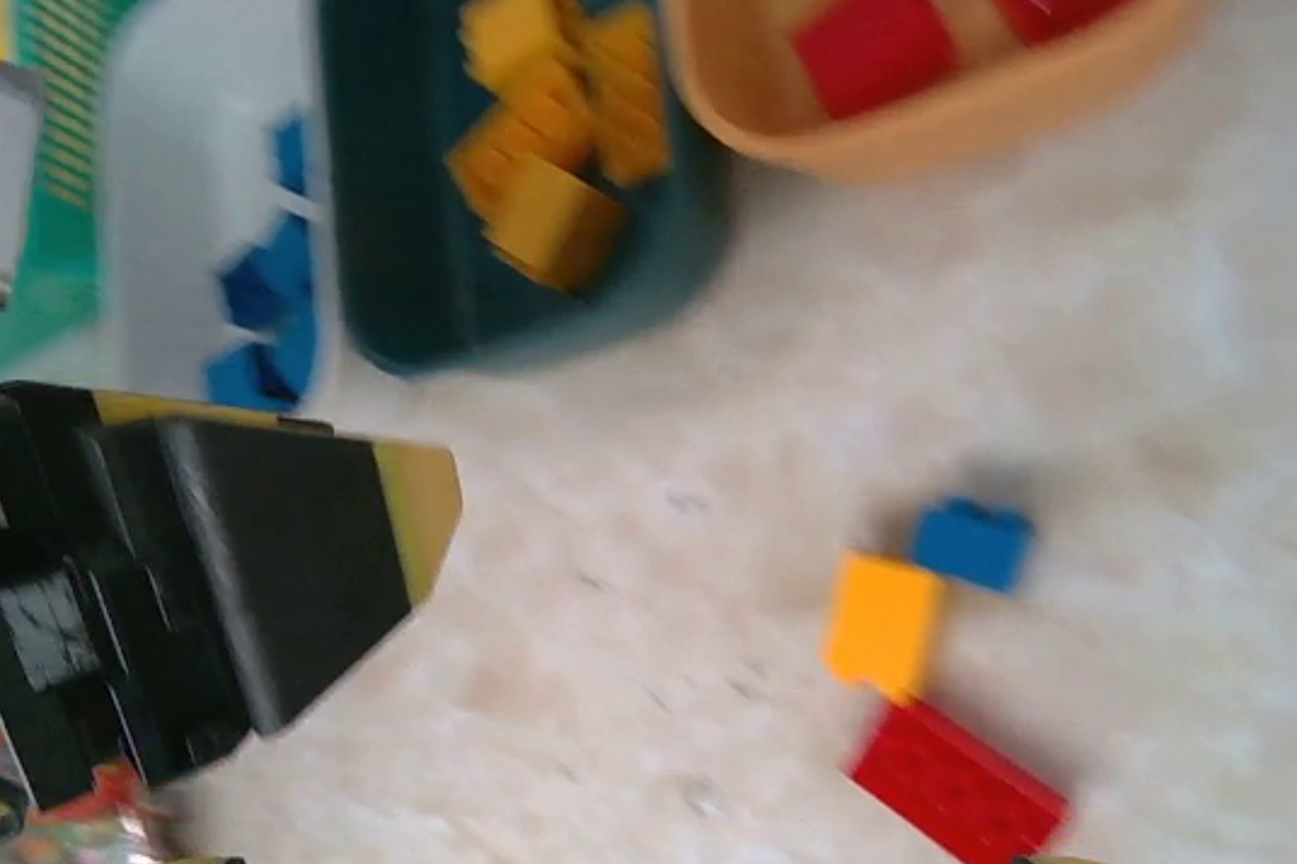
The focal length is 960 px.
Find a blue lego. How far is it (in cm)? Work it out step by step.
Position in the image: (971, 540)
Opposite edges: (920, 527), (1027, 556)
Apparent span = √((1027 - 920)² + (556 - 527)²) = 111 px
Real span ≈ 3.2 cm
Distance = focal length · real span / apparent span = 960 · 3.2 / 111 = 27.7 cm
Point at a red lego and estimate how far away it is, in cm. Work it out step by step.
Position in the image: (981, 807)
Opposite edges: (926, 834), (988, 747)
Apparent span = √((988 - 926)² + (834 - 747)²) = 107 px
Real span ≈ 3.4 cm
Distance = focal length · real span / apparent span = 960 · 3.4 / 107 = 30.5 cm
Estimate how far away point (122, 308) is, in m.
0.496
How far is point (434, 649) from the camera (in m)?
0.447
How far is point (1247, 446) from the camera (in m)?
0.278
